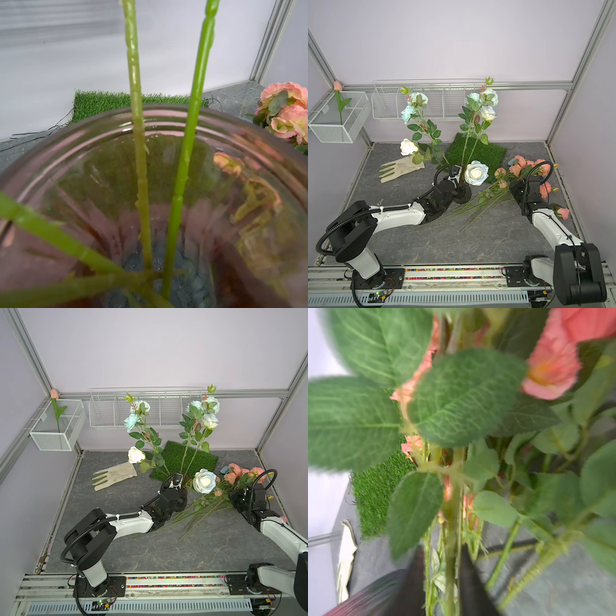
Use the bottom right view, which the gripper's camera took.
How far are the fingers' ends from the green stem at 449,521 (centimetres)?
1.9 cm
